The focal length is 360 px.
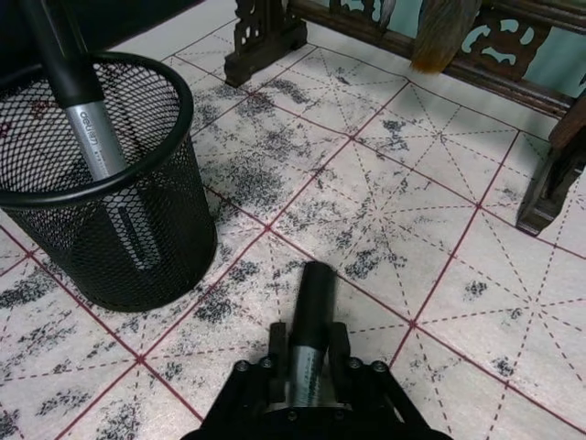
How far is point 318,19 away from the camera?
0.27 meters

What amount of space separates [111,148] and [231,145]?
11.5 cm

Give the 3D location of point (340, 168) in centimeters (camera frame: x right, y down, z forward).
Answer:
(3.4, -3.6, 24.9)

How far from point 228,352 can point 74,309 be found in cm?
8.4

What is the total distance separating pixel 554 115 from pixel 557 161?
29 millimetres

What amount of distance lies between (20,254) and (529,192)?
0.32m

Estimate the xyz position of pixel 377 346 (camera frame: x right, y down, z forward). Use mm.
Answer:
(43, 62, 179)

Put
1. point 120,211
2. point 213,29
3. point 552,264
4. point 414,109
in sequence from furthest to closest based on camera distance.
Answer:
point 213,29
point 414,109
point 552,264
point 120,211

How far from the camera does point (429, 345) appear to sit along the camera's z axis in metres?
0.18

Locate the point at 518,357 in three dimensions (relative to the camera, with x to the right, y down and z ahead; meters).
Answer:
(0.112, 0.067, 0.176)

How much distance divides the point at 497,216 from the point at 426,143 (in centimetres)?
7.4

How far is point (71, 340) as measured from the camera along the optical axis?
176 millimetres

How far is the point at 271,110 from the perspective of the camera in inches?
11.30

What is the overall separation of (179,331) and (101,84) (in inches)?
4.71

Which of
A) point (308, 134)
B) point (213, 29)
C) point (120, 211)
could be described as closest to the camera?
point (120, 211)

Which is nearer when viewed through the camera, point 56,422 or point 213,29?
point 56,422

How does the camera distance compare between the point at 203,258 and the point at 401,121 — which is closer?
the point at 203,258

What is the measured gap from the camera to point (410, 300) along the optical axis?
0.19m

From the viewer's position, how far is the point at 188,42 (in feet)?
1.14

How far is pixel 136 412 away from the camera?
158 millimetres

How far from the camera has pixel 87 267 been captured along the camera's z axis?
15.0cm

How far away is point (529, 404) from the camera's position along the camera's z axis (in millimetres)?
163
